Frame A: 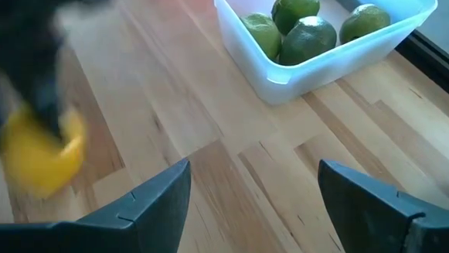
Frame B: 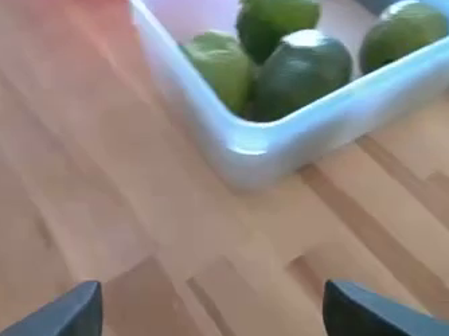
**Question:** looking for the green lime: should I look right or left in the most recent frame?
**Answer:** right

